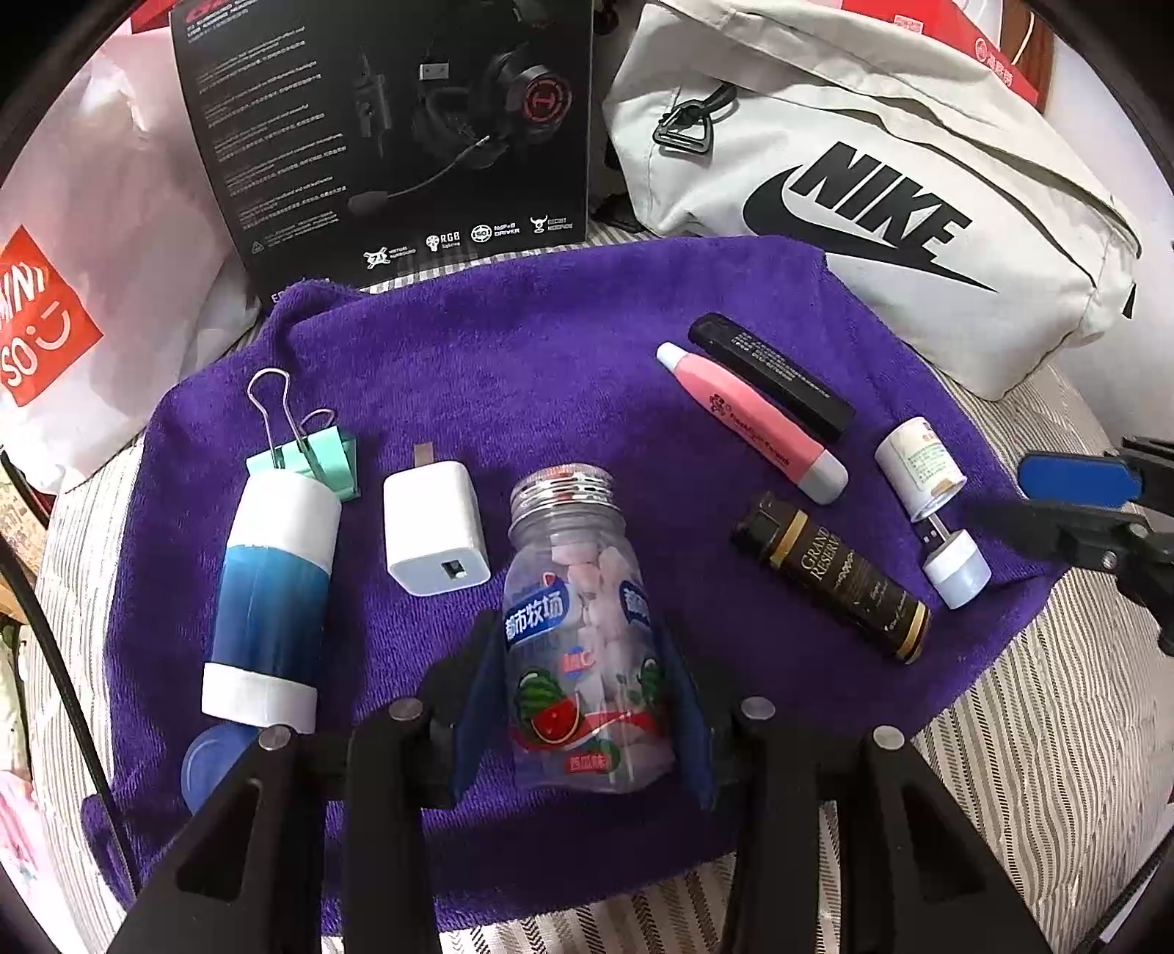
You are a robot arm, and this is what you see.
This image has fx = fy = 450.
To get the white charger seen at column 434, row 531 to the position of the green binder clip seen at column 323, row 459, move it in camera terms 5.2 cm left, 2.3 cm up and 2.6 cm forward.
direction to move the purple towel seen at column 551, row 352 to reach the green binder clip, left or right: left
The purple towel seen at column 551, row 352 is the target; the vertical direction the white charger needs to travel in the image is up.
Sliding the candy bottle over to the purple towel seen at column 551, row 352 would move it in the image in this vertical direction: up.
The horizontal direction the green binder clip must move in the image to reach the candy bottle is right.
